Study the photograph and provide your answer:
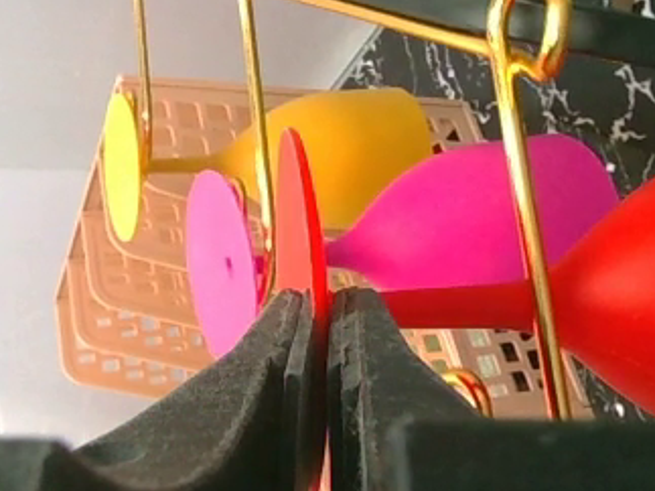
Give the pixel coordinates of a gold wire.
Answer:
(528, 218)

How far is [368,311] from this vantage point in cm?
12.4

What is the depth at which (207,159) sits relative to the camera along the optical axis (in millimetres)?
432

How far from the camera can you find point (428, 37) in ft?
0.628

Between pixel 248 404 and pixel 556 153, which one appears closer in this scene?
pixel 248 404

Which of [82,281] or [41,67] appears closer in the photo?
[82,281]

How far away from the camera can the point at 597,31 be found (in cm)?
16.3

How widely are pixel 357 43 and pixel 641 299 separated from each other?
0.684 metres

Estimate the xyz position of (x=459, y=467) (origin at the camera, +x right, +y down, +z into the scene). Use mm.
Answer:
(6, 9, 34)

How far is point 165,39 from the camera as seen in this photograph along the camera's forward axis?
30.00 inches

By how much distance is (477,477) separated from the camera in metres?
0.033

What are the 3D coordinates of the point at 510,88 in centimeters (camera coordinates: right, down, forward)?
(3.7, -3.2, 16.0)

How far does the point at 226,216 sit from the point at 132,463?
0.222 meters

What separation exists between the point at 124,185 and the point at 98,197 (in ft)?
0.722

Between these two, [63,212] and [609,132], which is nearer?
[609,132]

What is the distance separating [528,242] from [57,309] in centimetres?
66.3

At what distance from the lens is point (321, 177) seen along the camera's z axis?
431 millimetres

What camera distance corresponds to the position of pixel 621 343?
0.161 metres
